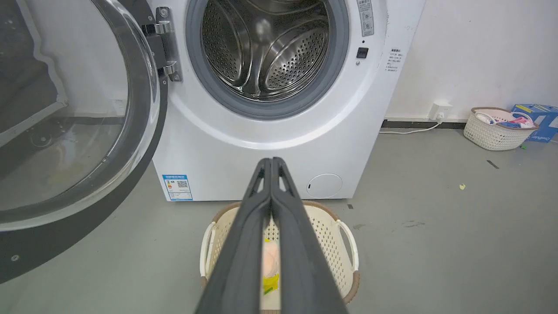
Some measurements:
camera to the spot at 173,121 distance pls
50.6 cm
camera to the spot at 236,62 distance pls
79.5 cm
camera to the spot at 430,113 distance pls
115.9 cm
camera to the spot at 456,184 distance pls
83.9 cm
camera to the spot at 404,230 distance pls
66.0 cm
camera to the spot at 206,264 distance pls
40.0 cm
